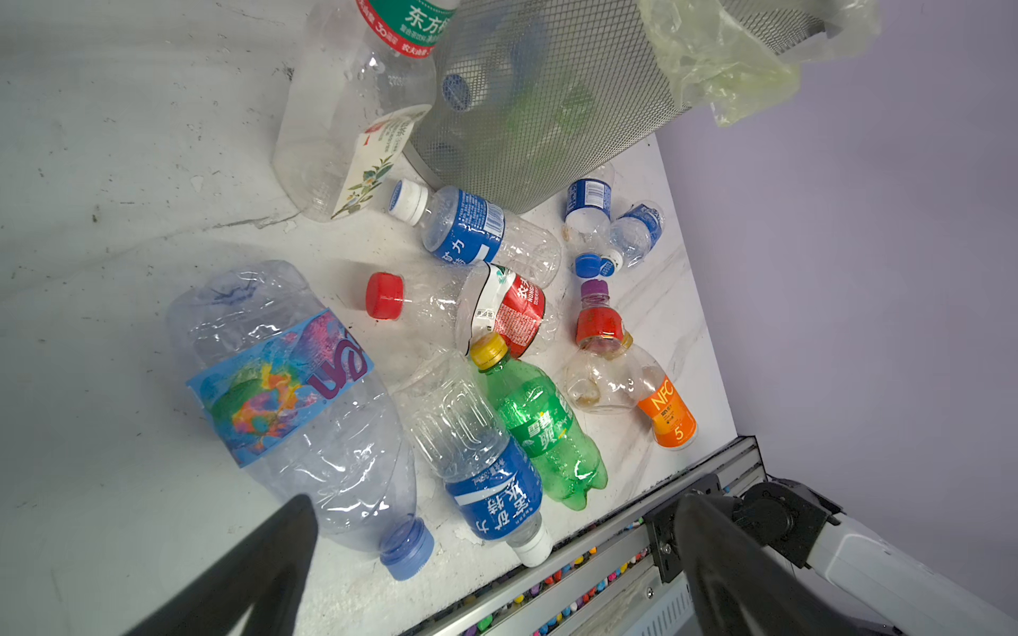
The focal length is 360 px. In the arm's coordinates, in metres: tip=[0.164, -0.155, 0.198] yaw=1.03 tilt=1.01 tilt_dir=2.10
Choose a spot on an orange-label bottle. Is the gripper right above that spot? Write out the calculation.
Orange-label bottle: at (666, 409)
Going straight down, the gripper lands at: (338, 491)
Gap right in the picture ≈ 0.360 m
Gap up in the picture ≈ 0.068 m
Picture right, in the arm's axes = (cos(yaw), sin(yaw)) = (cos(1.03), sin(1.03)) = (0.515, 0.857)
Picture up, in the arm's axes = (-sin(yaw), cos(yaw)) = (-0.857, 0.515)
Move = gap right · picture right + gap up · picture up = 0.360 · (0.515, 0.857) + 0.068 · (-0.857, 0.515) = (0.127, 0.344) m
Target = tip + move = (0.164, -0.155) + (0.127, 0.344) = (0.291, 0.189) m
Length of the move = √(0.127² + 0.344²) = 0.367 m
Lined up (within 0.02 m)? 0.367 ≥ 0.02, so no
